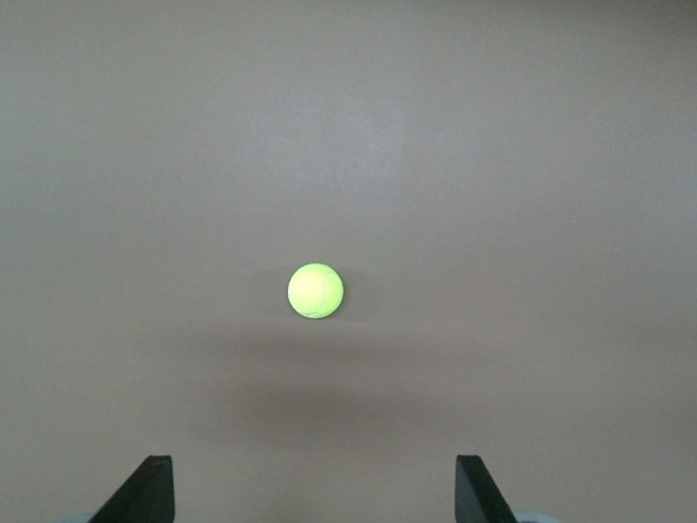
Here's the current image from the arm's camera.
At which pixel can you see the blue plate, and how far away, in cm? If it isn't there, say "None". None
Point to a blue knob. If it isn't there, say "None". None
